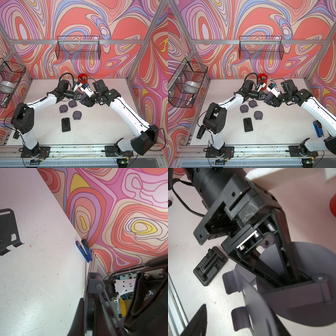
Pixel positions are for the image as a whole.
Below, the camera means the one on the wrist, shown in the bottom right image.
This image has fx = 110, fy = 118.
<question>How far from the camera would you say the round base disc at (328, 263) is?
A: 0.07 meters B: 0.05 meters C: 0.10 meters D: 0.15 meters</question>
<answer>C</answer>
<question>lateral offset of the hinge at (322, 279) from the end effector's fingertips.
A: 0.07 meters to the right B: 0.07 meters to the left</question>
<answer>A</answer>
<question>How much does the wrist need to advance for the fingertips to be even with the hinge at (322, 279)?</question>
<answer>0.01 meters</answer>
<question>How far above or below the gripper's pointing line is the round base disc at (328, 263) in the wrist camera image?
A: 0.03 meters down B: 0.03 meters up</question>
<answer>B</answer>
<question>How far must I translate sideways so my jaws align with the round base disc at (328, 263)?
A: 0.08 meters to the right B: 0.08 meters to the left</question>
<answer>A</answer>
